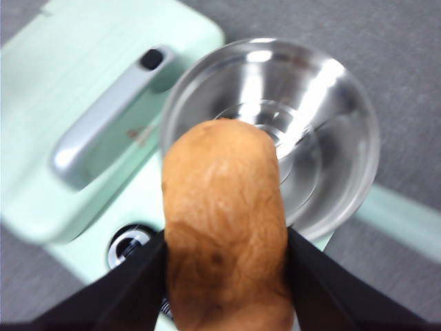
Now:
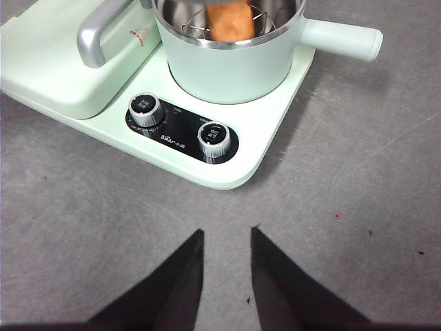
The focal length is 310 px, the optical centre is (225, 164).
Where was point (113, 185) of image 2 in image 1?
hidden
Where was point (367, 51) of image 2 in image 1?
[436, 254]
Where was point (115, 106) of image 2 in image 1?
[97, 228]
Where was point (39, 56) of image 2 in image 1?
[3, 153]
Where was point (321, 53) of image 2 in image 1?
hidden
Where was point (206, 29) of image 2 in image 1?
hidden
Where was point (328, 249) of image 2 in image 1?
out of view
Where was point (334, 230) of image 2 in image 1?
out of view
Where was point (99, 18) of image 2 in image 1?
[82, 139]
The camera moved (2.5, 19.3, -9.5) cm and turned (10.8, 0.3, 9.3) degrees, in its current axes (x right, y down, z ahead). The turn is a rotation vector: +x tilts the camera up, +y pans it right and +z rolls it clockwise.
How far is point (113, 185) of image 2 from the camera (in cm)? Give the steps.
Same point in image 1: hidden, so can't triangulate
Estimated depth ≈ 37.2 cm
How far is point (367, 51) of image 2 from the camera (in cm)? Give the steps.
Same point in image 1: (436, 254)
Lens distortion: small
Corrected for the turn = (436, 254) rotated by (-10.8, -0.3, -9.3) degrees = (465, 282)
Disparity in y = 282 - 51 = 231 px
Pixels from centre = 282 - 164 = 118 px
Depth = (focal length * move down - pixels from centre * move ahead) / disparity = (310 * 19.3 - 118 * (-9.5)) / 231 = (5983 - (-1121)) / 231 = 7104 / 231 = 30.8 cm
